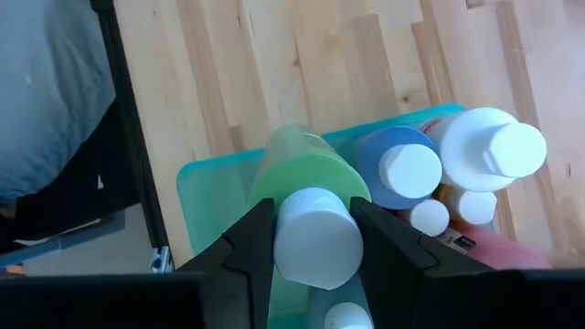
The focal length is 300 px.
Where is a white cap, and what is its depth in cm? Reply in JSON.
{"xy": [317, 240], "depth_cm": 8.8}
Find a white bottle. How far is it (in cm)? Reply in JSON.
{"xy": [492, 146], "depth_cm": 14.4}
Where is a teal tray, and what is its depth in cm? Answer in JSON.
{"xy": [214, 179], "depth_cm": 32.4}
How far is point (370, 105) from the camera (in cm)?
30.8
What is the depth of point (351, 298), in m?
0.177
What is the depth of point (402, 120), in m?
0.283
